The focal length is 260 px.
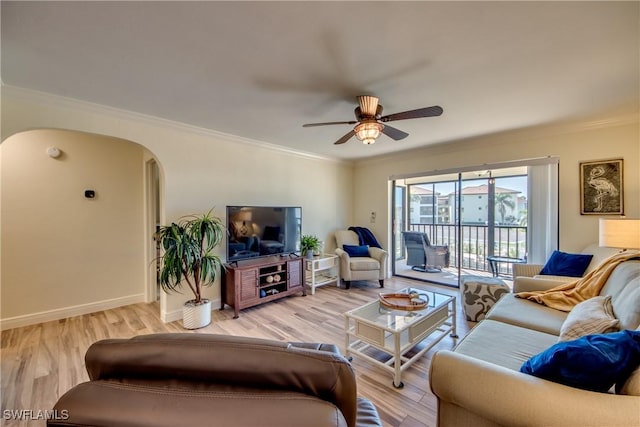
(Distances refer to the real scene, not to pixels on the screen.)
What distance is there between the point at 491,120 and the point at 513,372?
9.63 feet

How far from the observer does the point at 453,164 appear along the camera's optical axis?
4.20m

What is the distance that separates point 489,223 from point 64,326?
6.56 m

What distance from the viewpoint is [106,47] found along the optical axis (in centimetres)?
171

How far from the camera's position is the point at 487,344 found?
1.64 metres

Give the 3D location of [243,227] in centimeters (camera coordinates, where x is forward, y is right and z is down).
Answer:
(343, -102, 19)

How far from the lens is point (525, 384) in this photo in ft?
3.34

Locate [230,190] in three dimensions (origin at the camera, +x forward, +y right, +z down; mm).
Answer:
(3604, -1253, -322)

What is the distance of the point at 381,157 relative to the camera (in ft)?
16.5

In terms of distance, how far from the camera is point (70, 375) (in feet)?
6.60

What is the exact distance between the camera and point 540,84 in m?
2.21

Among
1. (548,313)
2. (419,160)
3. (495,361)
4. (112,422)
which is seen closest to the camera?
(112,422)

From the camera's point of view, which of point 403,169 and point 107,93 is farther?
point 403,169

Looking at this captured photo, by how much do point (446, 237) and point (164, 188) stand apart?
546cm

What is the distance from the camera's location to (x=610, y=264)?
2068 mm

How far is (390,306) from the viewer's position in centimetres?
225

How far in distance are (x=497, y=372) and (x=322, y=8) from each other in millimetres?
1942

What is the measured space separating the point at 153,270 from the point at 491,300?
14.3 ft

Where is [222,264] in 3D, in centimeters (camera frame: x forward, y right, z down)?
(336, -127, 67)

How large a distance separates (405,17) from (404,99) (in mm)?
1061

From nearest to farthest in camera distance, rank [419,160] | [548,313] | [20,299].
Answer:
[548,313]
[20,299]
[419,160]

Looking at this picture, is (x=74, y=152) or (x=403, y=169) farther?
(x=403, y=169)

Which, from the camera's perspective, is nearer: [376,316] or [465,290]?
[376,316]
